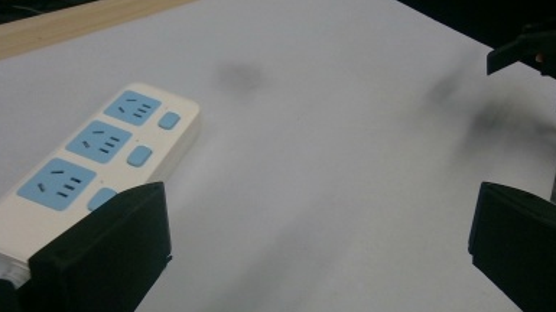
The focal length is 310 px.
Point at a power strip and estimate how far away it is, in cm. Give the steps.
Location: (93, 162)
Opposite edges: (6, 256), (184, 98)
Span in pixels = √((184 − 6)² + (256 − 98)²) = 238 px
Physical span ≈ 16.5 cm
Depth = focal length × physical span ÷ span in pixels = 310 × 16.5 ÷ 238 = 21.5 cm
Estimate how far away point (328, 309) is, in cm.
22.7
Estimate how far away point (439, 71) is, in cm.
44.4
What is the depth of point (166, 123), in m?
0.26
